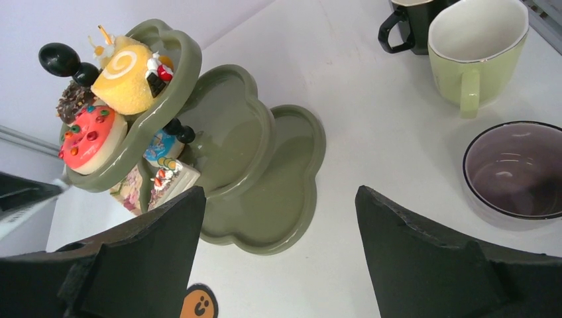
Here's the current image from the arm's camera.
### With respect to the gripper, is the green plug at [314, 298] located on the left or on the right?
Not found

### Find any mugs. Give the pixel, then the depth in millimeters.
[477, 34], 309 mm

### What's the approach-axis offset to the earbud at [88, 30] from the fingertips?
Not in frame

